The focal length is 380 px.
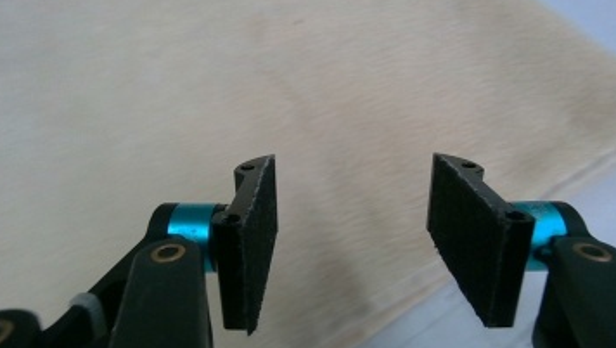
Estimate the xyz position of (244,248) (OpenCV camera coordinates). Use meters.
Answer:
(-0.012, 0.015, 0.074)

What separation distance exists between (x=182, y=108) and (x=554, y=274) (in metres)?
0.160

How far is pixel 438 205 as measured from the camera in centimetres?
10.0

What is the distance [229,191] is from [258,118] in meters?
0.038

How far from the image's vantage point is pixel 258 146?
0.167 m

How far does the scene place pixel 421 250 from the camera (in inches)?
5.65

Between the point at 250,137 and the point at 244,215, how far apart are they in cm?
9.8

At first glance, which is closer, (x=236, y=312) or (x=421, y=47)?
(x=236, y=312)

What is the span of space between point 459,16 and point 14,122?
229mm

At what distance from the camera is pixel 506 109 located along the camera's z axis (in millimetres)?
171

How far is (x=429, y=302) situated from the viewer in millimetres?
135

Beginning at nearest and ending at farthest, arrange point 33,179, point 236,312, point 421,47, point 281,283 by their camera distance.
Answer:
point 236,312 < point 281,283 < point 33,179 < point 421,47

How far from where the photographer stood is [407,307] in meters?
0.135

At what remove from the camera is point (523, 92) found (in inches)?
6.91

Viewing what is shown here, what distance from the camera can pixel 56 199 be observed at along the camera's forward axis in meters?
0.158

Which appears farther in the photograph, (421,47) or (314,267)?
(421,47)

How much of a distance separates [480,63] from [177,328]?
0.605 ft

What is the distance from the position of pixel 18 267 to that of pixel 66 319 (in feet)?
0.363

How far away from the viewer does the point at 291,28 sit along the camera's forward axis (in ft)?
0.655

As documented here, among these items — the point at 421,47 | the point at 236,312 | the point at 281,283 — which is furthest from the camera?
the point at 421,47

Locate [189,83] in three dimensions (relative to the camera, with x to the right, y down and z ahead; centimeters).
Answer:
(-5.8, -4.4, 18.5)

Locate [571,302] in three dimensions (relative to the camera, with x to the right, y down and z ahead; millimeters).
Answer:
(42, 21, 59)

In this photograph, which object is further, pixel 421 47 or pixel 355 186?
pixel 421 47
